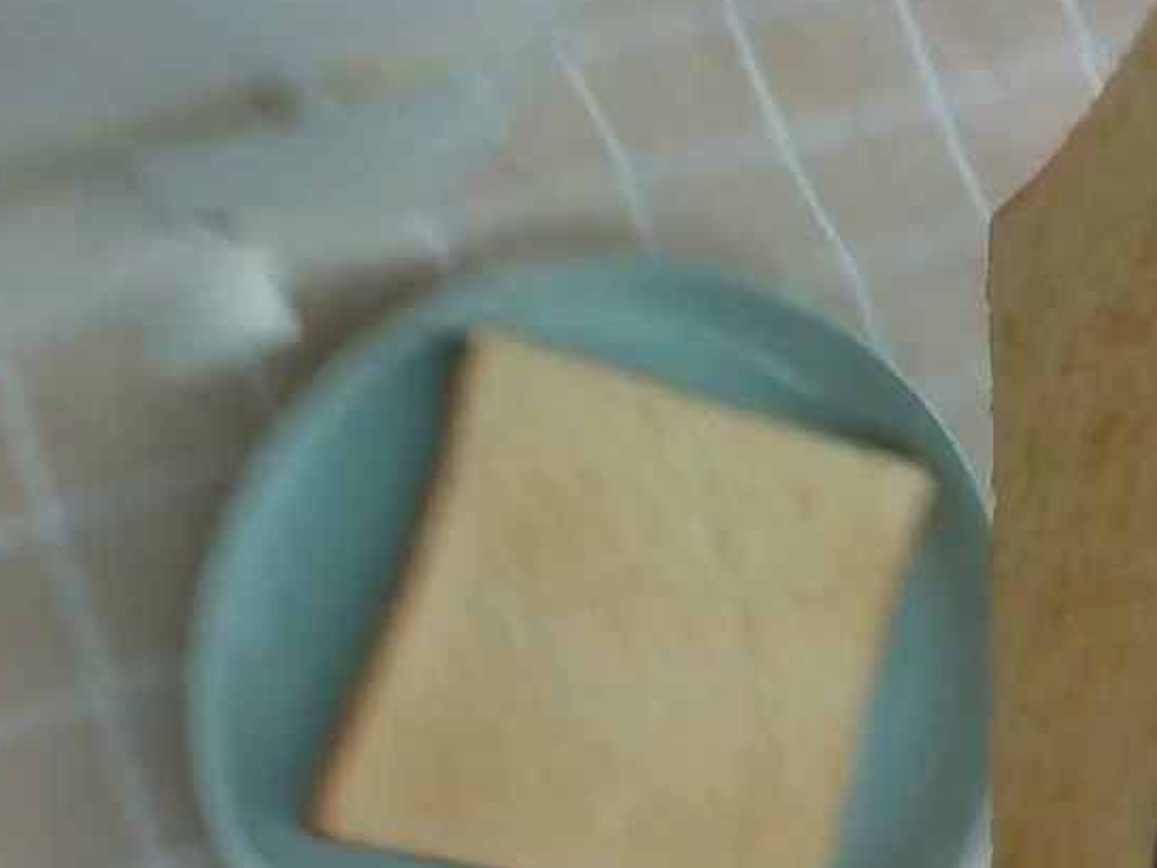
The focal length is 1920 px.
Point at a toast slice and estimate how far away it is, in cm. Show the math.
Pixel: (605, 726)
Opposite edges: (404, 582), (867, 703)
Size in pixels = sqrt((867 - 404)^2 + (703 - 582)^2) = 479 px
True size ≈ 10.7 cm
Depth = focal length * true size / size in pixels = 1920 * 10.7 / 479 = 42.9 cm
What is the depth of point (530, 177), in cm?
46.9
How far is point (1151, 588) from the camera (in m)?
0.134
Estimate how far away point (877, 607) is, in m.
0.429
